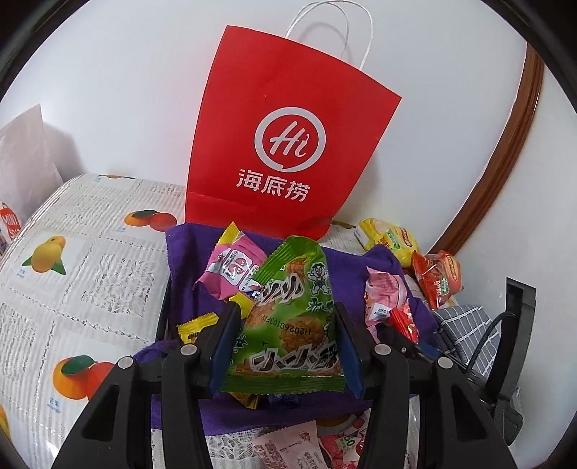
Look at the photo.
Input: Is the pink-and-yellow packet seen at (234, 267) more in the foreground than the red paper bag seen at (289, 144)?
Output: Yes
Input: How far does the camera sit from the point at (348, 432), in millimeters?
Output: 149 mm
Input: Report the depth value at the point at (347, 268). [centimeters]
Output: 31.8 cm
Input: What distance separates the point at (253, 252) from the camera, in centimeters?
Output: 20.1 cm
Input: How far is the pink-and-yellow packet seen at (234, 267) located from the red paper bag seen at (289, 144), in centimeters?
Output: 15.6 cm
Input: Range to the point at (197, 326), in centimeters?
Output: 15.0 cm
